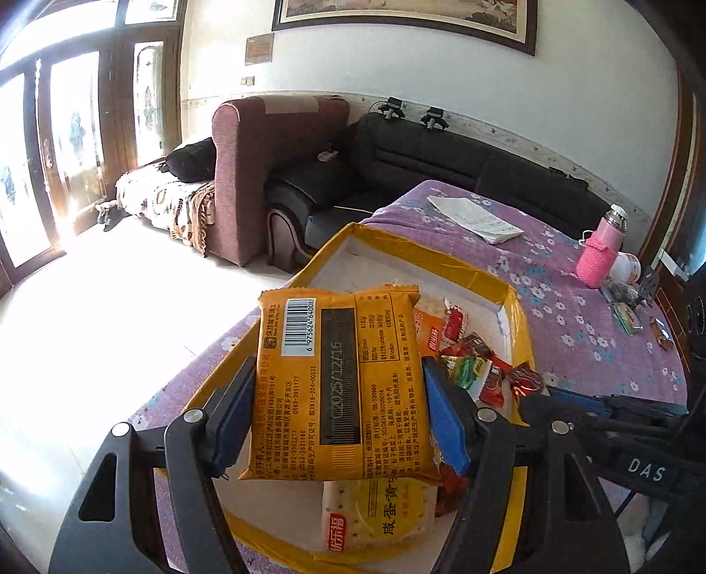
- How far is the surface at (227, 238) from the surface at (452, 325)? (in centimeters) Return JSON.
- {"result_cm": 134.2}
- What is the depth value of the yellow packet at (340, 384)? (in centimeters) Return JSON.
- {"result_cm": 9.8}
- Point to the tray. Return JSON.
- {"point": [514, 309]}
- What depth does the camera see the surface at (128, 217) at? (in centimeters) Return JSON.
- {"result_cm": 184.4}
